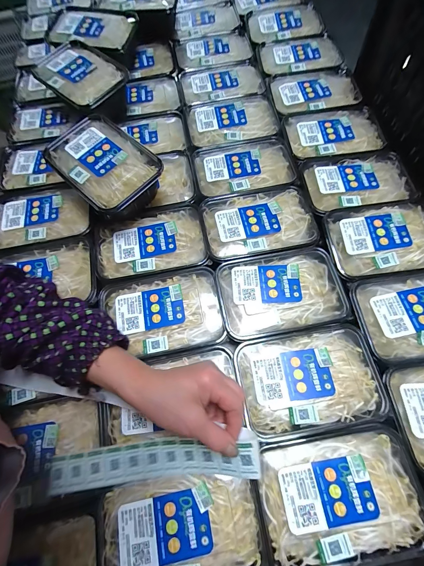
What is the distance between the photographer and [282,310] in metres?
0.38

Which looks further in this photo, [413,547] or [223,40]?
[223,40]

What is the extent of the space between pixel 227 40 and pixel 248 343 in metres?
0.72

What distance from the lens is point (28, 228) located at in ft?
1.48

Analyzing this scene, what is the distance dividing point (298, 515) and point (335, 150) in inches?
21.88

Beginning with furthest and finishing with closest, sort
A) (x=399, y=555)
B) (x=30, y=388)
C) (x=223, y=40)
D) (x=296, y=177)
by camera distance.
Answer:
(x=223, y=40)
(x=296, y=177)
(x=30, y=388)
(x=399, y=555)

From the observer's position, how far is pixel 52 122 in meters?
0.54

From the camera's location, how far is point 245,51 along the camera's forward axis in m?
0.63

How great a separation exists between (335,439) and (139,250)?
374 millimetres

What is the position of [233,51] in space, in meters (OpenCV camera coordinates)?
(0.051, -0.547, 0.635)

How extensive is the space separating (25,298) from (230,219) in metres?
0.30

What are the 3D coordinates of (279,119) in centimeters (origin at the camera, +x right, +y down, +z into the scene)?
(13.6, -33.0, 54.1)

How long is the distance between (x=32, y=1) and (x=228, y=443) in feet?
3.56

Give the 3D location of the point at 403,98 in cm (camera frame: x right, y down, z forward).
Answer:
(34.2, -32.9, 48.0)

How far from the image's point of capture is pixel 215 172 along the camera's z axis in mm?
485

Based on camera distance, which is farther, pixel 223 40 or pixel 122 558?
pixel 223 40

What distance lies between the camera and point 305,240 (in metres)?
0.43

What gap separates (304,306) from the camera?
386mm

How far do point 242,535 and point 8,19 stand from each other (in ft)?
5.54

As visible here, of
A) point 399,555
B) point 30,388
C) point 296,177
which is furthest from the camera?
point 296,177

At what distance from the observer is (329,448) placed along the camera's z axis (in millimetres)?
320

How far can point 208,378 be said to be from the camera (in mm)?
265

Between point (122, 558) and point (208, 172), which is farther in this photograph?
point (208, 172)
